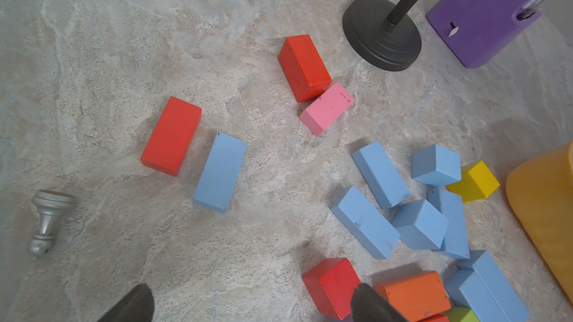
A tight bounding box around the blue brick near (x=212, y=195) must grow to also include the red cube near (x=331, y=281). Which side edge has to be pushed outward, the left or right one?
A) right B) left

A

After rotating the image 180 degrees, does the blue brick near (x=212, y=195) appear to the left of the blue cube near (x=435, y=170)?
A) yes B) no

B

A horizontal scan of the image sees the blue cube near (x=435, y=170) before the red cube near (x=331, y=281). At which edge, left or right, does the scan finish?
A) left B) right

A

Taking image rows numbered from the top, is the row of the red cube near (x=331, y=281) minus the row of the blue cube near (x=435, y=170) negative or positive?
A) negative B) positive

B

